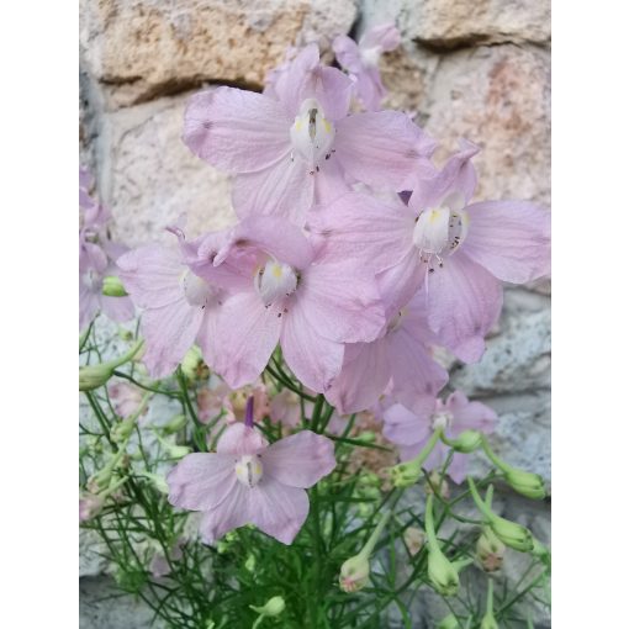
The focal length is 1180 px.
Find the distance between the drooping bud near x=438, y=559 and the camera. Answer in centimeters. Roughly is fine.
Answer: 25 cm.
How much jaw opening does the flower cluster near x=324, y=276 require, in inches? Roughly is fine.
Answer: 3 in.
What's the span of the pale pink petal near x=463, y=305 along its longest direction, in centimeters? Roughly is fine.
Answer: 2 cm.
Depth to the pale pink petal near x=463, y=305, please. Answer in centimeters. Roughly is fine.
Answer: 23 cm.
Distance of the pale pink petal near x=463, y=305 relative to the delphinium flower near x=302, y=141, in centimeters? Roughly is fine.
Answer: 5 cm.
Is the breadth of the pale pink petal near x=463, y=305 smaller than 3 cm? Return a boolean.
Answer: True
